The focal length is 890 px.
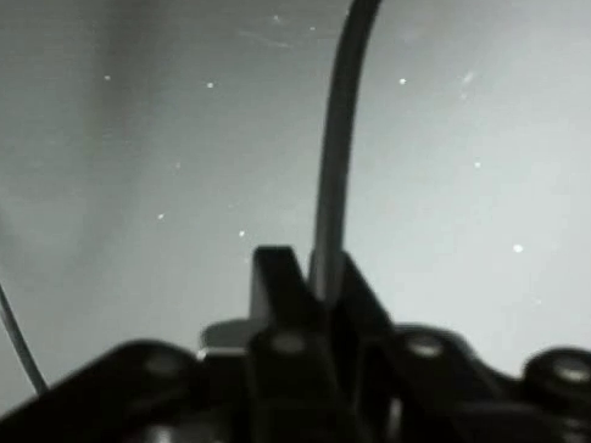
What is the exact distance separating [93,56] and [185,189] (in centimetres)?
5.3

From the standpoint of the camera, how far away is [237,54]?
0.270 meters

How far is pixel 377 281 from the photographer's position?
31.1cm

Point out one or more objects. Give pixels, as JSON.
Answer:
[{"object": "black cable", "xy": [341, 83]}]

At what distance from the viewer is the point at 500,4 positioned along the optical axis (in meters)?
0.264

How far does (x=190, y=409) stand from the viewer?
0.118m

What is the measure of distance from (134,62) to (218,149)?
0.039 metres

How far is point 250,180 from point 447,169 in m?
0.061

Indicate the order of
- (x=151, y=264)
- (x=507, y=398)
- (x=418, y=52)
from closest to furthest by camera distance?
1. (x=507, y=398)
2. (x=418, y=52)
3. (x=151, y=264)

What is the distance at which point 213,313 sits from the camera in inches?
12.49

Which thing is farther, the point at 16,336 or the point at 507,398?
the point at 16,336

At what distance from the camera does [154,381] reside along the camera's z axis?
115mm

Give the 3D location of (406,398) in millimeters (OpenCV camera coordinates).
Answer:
(14, 23, 121)

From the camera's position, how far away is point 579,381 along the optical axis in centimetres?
12.6

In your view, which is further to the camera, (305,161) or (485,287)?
(485,287)

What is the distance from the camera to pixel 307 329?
13.6cm

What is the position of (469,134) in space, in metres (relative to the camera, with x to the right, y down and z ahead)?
(0.052, -0.027, 0.284)

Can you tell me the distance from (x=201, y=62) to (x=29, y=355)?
5.29 inches
